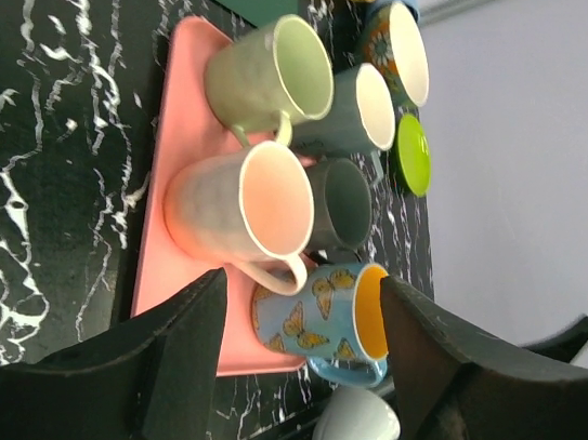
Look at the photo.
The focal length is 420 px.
### In the camera's view, which direction should the gripper travel to reach the pink mug at (235, 205), right or left?
left

### Cropping slivers off the image's lower edge, which object is lost sooner, the pink mug at (235, 205) or the butterfly mug at (321, 324)?
the butterfly mug

### After a horizontal flip of this photo, the gripper would be on which side of the pink mug at (235, 205): left or right?
left

